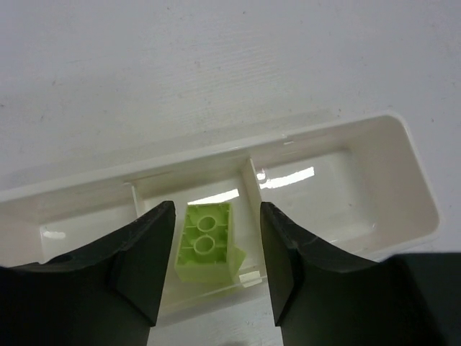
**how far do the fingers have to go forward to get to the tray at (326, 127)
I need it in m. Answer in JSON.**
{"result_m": 0.071}

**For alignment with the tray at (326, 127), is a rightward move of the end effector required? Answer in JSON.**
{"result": true}

